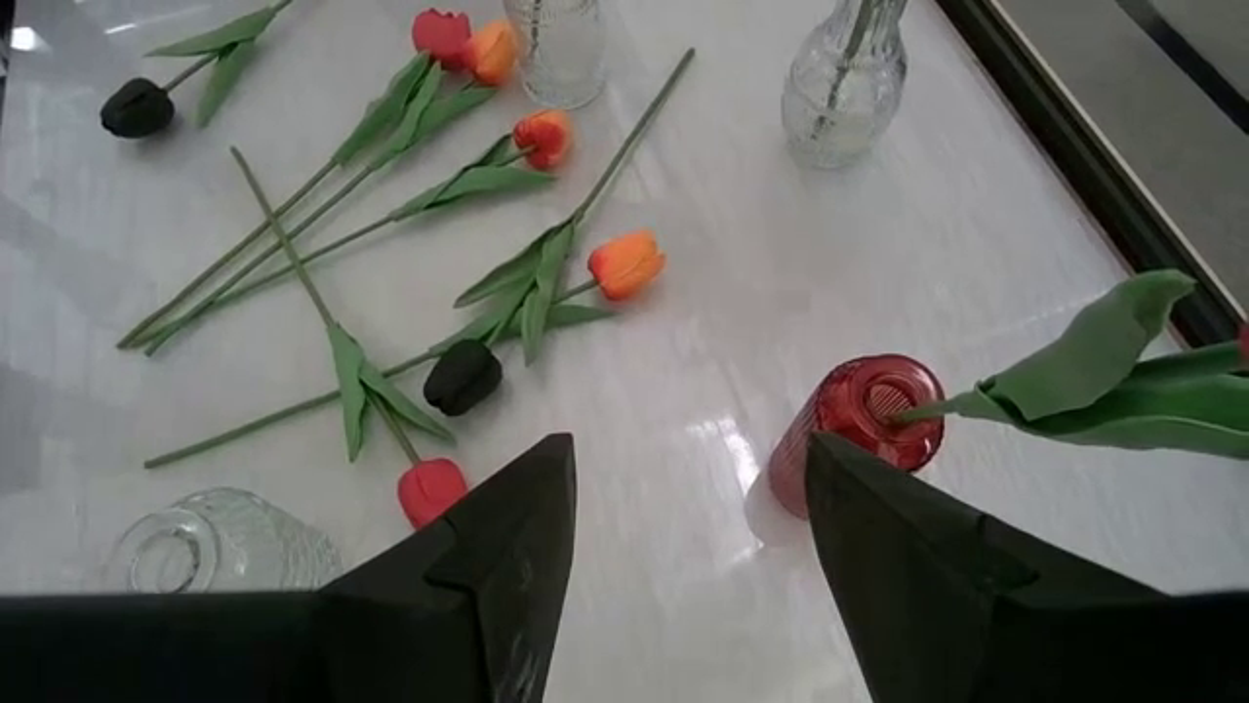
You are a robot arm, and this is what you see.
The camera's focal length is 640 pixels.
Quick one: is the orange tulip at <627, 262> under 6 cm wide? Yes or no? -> yes
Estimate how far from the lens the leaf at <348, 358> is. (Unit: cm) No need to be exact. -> approx. 37 cm
